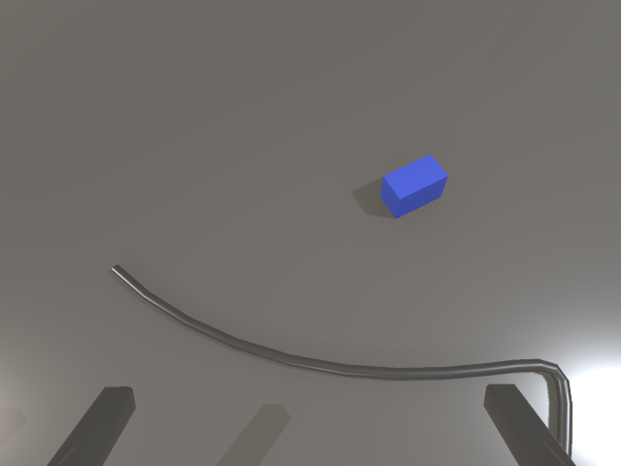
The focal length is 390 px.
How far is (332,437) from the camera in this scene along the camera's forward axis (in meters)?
0.184

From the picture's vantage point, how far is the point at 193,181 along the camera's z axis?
261mm

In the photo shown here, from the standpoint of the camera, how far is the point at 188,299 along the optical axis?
0.223 metres

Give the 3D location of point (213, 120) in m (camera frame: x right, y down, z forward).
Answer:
(-0.071, -0.083, 0.284)

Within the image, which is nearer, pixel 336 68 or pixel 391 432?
pixel 391 432

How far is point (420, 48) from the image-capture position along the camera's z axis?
297 mm

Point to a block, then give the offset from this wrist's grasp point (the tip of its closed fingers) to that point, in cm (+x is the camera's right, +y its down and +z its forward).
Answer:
[413, 185], offset (5.8, -7.2, 10.9)

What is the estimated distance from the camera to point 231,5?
34.5 centimetres

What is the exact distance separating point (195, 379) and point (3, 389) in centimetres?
10.7

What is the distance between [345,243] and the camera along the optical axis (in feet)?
0.752

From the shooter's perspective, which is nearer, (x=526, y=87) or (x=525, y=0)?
(x=526, y=87)

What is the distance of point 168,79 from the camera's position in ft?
1.015

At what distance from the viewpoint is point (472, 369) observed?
0.186m

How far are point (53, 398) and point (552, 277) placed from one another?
27.5 centimetres

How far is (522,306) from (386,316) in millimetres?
71

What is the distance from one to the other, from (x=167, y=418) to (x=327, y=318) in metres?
0.096

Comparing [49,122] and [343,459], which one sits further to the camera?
[49,122]

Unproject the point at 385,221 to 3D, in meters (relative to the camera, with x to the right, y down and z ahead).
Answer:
(0.045, -0.007, 0.233)
